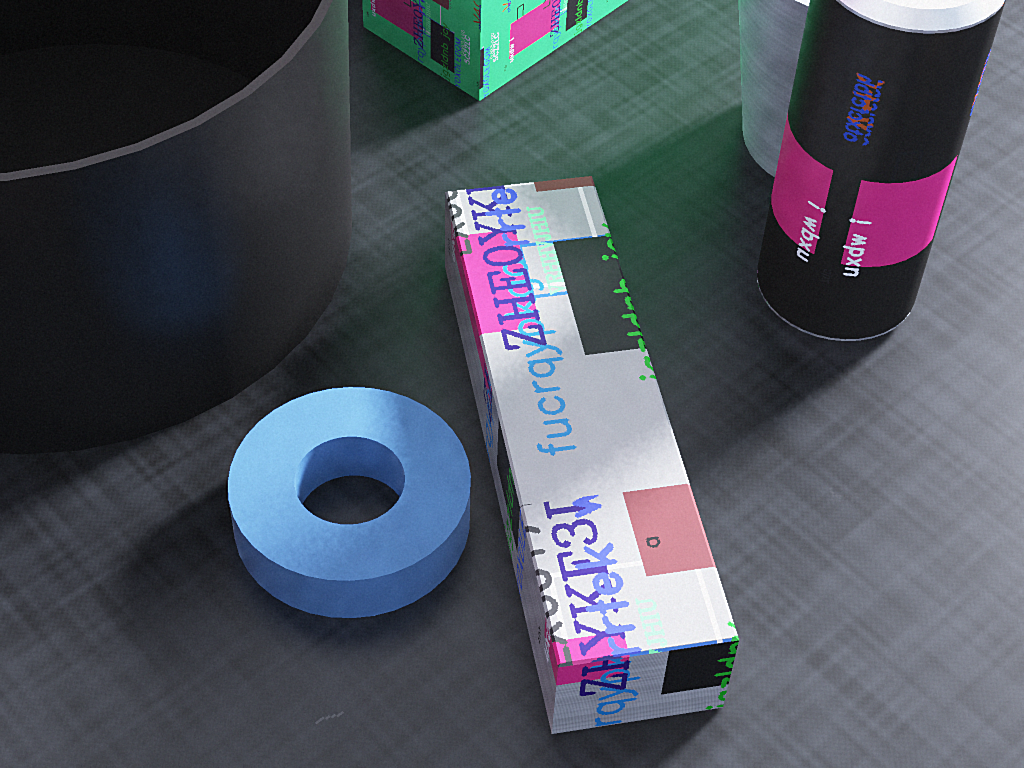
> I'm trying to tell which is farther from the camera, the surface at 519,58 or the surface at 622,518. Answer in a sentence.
Between the surface at 519,58 and the surface at 622,518, the one lying at greater depth is the surface at 519,58.
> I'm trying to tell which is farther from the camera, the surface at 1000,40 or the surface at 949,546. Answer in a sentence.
Between the surface at 1000,40 and the surface at 949,546, the one lying at greater depth is the surface at 1000,40.
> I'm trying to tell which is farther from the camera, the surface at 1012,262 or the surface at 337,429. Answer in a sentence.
Between the surface at 1012,262 and the surface at 337,429, the one lying at greater depth is the surface at 1012,262.
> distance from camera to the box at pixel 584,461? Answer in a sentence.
The box at pixel 584,461 has a depth from the camera of 49.4 cm.
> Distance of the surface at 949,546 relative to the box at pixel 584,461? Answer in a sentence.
distance from the box at pixel 584,461 to the surface at 949,546 is roughly 11.7 cm
